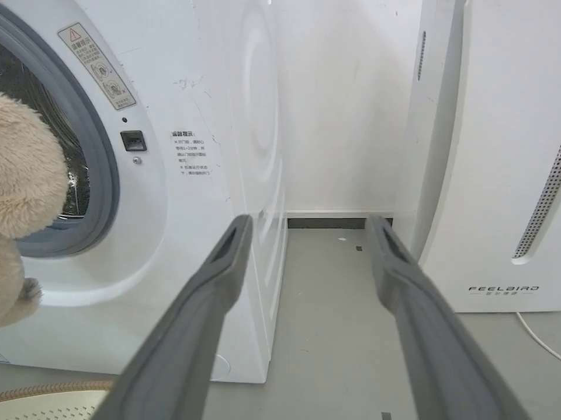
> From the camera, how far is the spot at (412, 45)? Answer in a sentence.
The spot at (412, 45) lies at roughly 64.3cm from the camera.
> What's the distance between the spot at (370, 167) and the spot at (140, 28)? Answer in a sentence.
As the crow flies, the spot at (370, 167) to the spot at (140, 28) is 69.3cm.
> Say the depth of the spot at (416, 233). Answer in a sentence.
The spot at (416, 233) sits 55.3cm from the camera.
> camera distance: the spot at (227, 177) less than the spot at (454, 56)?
Yes.
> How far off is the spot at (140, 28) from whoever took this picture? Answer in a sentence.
The camera sees the spot at (140, 28) at a depth of 23.9cm.
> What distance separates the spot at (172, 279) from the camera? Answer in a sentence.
The spot at (172, 279) has a depth from the camera of 39.5cm.
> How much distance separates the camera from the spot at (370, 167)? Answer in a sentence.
The spot at (370, 167) appears at a camera distance of 81.9cm.
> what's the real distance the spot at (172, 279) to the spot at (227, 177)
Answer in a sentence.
The spot at (172, 279) and the spot at (227, 177) sit about 17.7cm from each other.
